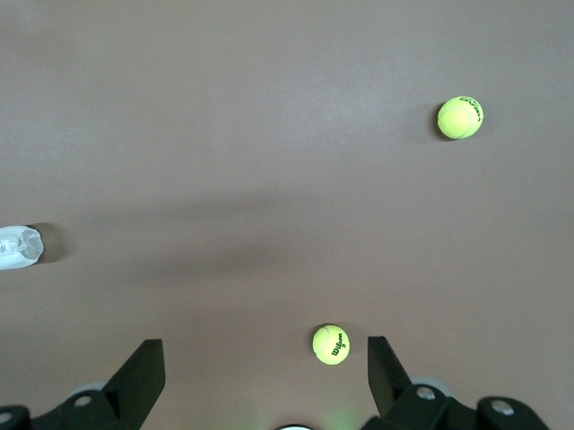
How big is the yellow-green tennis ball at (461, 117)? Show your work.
Actual span ≈ 6.6 cm
Edge pixels: (438, 117), (482, 117)
Span in the image = 482 - 438 = 44 px
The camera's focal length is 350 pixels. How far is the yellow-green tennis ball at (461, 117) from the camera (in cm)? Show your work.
Distance from the camera = focal length * actual span / span in the image = 350 * 6.6 / 44 = 52.5 cm
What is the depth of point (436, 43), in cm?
56.9
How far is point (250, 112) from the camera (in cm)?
59.5
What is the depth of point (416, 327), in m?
0.676
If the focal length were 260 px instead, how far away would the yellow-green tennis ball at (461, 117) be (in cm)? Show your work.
Distance from the camera = focal length * actual span / span in the image = 260 * 6.6 / 44 = 39.0 cm
